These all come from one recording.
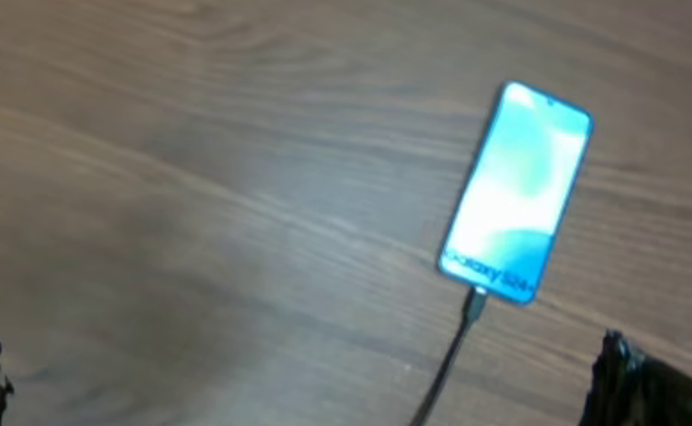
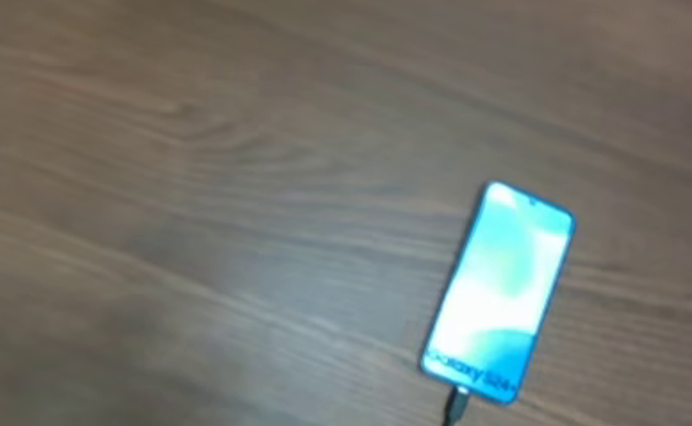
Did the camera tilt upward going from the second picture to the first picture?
no
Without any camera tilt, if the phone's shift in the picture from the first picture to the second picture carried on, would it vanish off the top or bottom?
bottom
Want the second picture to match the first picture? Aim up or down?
down
